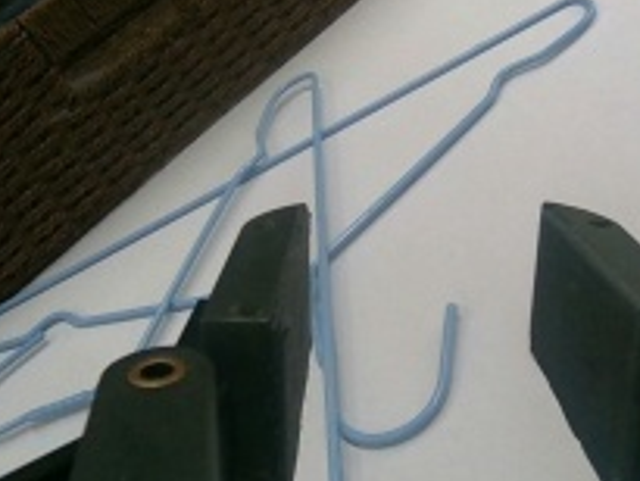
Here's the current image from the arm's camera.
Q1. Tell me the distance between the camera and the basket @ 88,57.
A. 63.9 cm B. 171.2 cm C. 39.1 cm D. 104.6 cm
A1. C

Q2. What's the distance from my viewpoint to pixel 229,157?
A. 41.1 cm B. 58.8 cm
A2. A

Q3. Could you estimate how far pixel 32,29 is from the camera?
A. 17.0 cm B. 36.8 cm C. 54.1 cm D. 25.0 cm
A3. B

